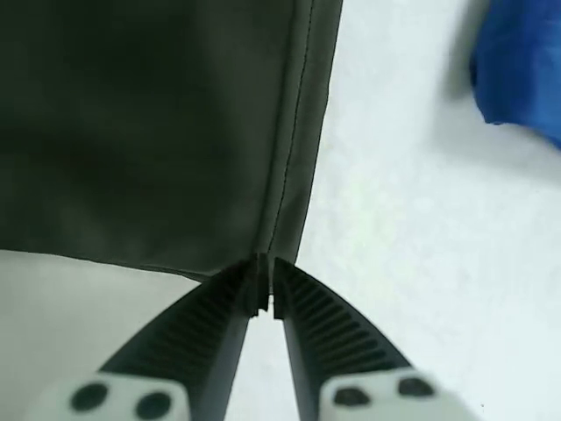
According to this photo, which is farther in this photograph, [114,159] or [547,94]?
[114,159]

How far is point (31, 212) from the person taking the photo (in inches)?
6.92

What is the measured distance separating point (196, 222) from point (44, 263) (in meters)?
0.075

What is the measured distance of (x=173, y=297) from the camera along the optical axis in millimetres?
185

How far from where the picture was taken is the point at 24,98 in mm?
164

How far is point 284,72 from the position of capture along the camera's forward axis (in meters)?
0.162

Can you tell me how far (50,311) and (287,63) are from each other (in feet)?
0.515

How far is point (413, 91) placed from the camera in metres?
0.168

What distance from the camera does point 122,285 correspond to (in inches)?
7.23

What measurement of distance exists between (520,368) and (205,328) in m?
0.165

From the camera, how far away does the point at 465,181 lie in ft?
0.570

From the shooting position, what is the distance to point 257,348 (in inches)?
7.39

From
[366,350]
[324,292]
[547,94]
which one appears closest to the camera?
[366,350]

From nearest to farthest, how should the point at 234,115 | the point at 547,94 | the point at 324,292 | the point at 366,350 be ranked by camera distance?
the point at 366,350 < the point at 324,292 < the point at 547,94 < the point at 234,115

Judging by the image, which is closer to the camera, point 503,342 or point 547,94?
point 547,94

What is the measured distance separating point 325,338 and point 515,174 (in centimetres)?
12.8

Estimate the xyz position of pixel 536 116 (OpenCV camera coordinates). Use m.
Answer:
(0.087, -0.033, 0.138)

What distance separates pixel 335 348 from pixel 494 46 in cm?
13.0

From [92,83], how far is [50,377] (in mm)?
141

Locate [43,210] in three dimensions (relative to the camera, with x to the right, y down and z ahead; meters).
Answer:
(-0.108, 0.000, 0.175)

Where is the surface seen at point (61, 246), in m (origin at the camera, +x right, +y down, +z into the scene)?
(-0.103, 0.016, 0.179)

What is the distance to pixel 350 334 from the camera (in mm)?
95

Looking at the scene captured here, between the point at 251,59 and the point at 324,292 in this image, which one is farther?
the point at 251,59
